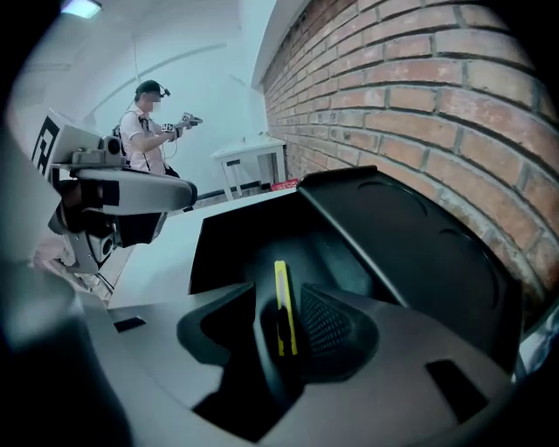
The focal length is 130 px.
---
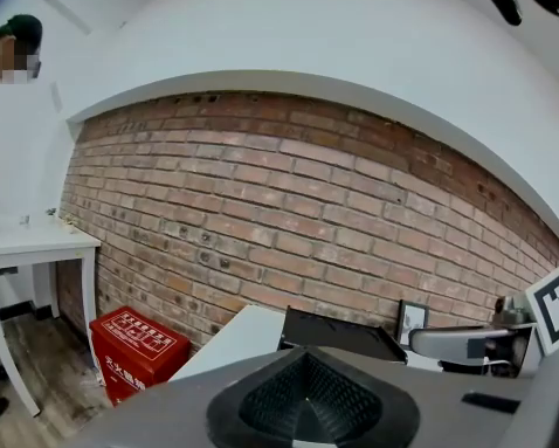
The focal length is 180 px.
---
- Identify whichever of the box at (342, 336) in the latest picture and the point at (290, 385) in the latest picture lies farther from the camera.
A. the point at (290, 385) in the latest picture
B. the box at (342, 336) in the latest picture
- B
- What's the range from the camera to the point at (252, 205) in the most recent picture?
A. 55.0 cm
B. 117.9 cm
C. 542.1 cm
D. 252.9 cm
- A
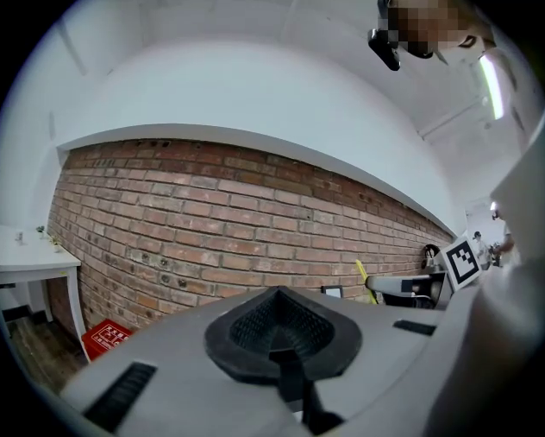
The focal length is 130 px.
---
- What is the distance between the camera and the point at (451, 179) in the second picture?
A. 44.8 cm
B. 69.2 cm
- A
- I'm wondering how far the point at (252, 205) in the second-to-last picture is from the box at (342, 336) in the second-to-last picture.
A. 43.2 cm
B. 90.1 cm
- A
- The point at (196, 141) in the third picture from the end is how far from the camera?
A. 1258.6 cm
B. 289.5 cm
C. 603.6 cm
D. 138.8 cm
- D
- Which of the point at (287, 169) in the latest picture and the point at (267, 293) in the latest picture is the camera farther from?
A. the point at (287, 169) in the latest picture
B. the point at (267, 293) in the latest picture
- A
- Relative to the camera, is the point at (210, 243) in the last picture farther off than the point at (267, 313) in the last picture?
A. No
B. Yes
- B
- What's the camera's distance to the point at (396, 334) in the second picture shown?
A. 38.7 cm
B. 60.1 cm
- A
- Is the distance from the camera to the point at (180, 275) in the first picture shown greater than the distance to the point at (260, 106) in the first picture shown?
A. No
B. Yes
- A
